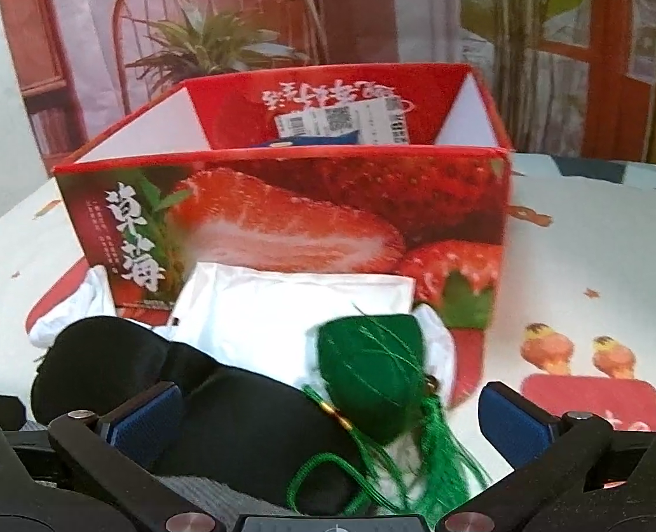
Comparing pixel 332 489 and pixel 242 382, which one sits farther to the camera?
pixel 242 382

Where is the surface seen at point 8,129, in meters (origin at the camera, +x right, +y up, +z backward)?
(-0.859, 0.370, -1.031)

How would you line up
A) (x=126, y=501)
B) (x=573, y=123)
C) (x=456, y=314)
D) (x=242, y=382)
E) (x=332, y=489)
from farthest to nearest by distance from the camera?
(x=573, y=123) → (x=456, y=314) → (x=242, y=382) → (x=332, y=489) → (x=126, y=501)

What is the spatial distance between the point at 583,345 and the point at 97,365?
31.2 cm

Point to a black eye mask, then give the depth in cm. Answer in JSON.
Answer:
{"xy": [239, 421], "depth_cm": 22.9}

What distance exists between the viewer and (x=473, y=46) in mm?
615

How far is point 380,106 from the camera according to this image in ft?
1.492

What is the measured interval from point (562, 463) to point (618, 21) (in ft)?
2.253

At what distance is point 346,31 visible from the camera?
0.657 m

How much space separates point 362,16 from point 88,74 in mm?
567

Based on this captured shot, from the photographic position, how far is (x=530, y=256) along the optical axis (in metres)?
0.372

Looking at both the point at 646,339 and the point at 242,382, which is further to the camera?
the point at 646,339

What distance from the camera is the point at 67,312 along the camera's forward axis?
31.4 cm

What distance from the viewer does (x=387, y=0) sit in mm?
612

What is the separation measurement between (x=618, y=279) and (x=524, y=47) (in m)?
0.413

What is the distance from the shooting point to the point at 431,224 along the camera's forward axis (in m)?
0.269

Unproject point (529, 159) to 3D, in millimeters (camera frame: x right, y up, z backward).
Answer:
(255, 135, -553)

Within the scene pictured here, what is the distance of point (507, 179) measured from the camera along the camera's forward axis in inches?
9.60
